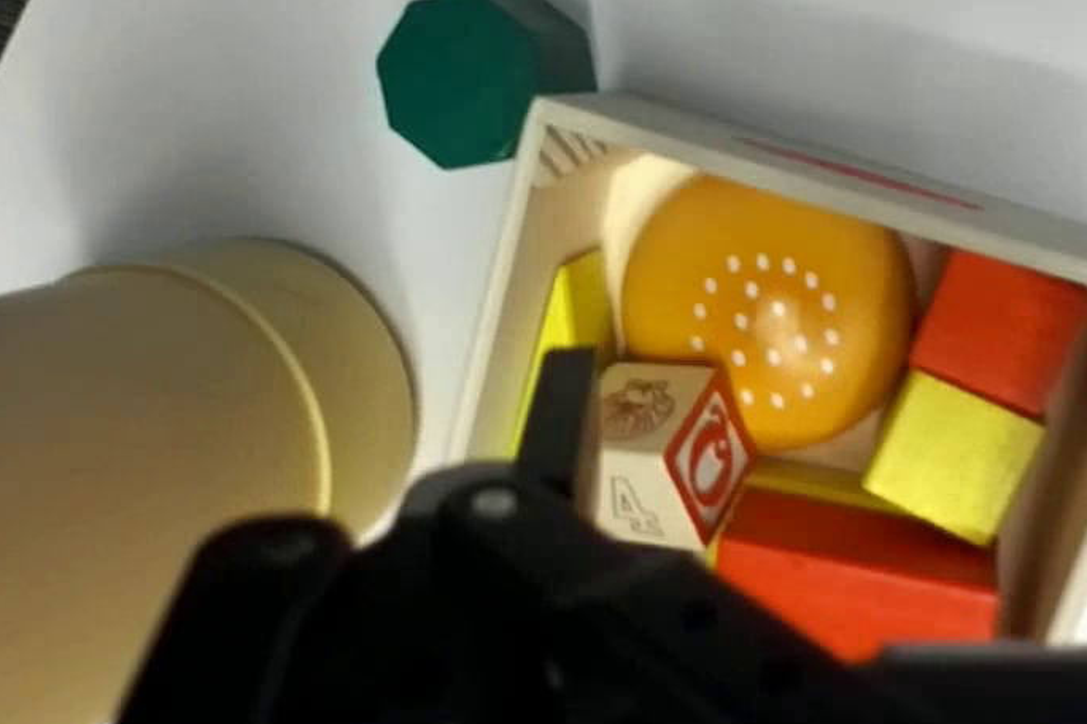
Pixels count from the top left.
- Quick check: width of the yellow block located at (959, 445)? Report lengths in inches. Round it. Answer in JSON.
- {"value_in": 1}
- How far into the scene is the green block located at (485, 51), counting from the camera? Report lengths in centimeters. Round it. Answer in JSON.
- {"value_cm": 24}
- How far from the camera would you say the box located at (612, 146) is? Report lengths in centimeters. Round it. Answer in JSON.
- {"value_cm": 24}
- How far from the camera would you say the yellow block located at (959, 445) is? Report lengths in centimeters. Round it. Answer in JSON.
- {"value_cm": 24}
